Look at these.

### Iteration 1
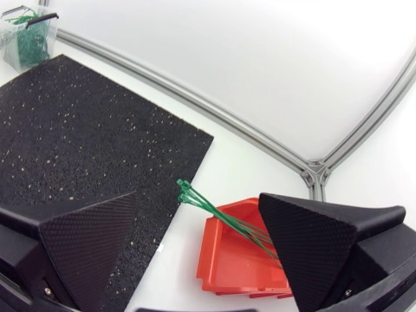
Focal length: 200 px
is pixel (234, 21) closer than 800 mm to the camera yep
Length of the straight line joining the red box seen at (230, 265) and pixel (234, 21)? 562 mm
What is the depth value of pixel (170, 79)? 570 mm
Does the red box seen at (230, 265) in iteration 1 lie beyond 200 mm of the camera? yep

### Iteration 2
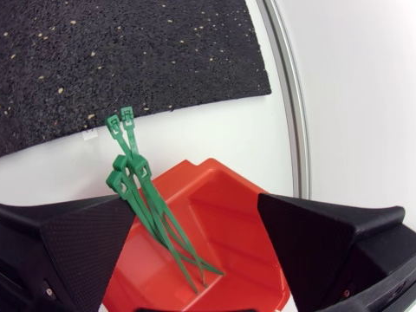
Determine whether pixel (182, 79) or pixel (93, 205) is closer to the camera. pixel (93, 205)
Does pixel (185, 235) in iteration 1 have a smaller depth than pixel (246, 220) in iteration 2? nope

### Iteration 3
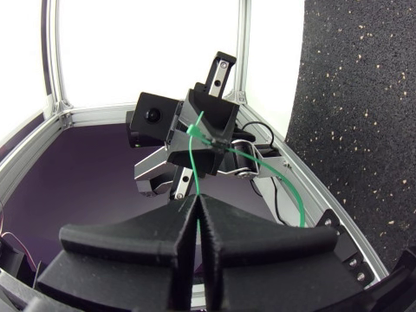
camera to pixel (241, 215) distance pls 69 mm
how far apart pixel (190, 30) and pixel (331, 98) 561 mm
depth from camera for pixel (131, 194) 1416 mm
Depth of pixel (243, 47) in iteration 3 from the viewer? 649 mm
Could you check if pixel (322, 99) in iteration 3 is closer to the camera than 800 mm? yep

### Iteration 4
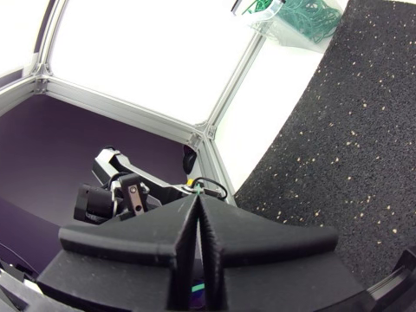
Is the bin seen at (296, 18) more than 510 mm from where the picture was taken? nope
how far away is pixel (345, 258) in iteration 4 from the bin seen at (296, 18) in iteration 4 417 mm
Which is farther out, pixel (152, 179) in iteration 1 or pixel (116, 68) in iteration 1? pixel (116, 68) in iteration 1
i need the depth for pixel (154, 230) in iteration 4 50 mm
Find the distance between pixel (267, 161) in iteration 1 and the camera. 574 mm
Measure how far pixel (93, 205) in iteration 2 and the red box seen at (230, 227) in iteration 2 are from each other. 168 mm
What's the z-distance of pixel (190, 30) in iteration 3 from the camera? 615 mm
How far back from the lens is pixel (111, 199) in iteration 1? 73 mm
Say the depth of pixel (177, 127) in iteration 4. 751 mm
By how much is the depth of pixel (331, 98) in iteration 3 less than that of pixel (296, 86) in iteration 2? 93 mm
